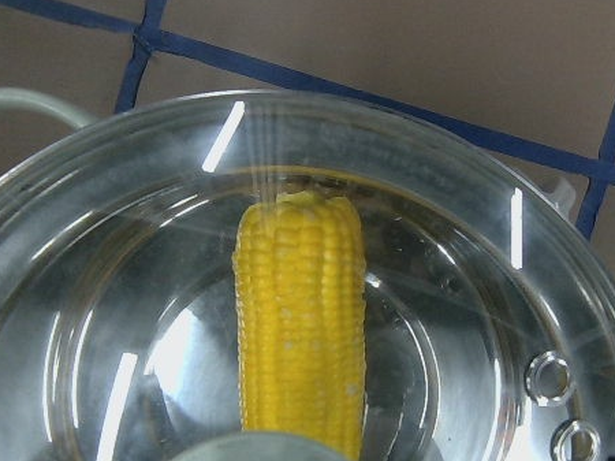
Q: What's the distance from my viewpoint to point x=99, y=282? Roughly is fine.
A: 25 cm.
Q: I'd like the distance from the camera to point x=595, y=115. Roughly is fine.
A: 31 cm.
Q: In this image, which is closer: point x=556, y=140 or point x=366, y=251?
A: Point x=366, y=251.
Q: the depth at point x=186, y=415? Roughly is fine.
A: 29 cm.
Q: Give me the direct distance from point x=186, y=415 to point x=518, y=22. Roughly is fine.
A: 25 cm.
Q: how far away is point x=556, y=140 from point x=366, y=251
Roughly is fine.
A: 12 cm.
